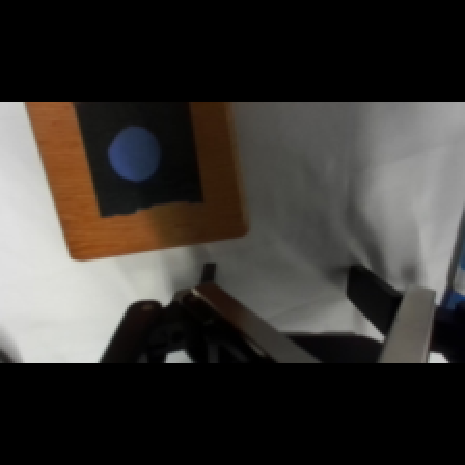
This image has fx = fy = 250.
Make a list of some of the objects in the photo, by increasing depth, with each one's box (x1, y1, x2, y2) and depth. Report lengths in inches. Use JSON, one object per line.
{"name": "blue object", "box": [108, 127, 162, 183], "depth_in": 4.2}
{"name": "brown wooden board", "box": [27, 102, 247, 259], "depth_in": 4.4}

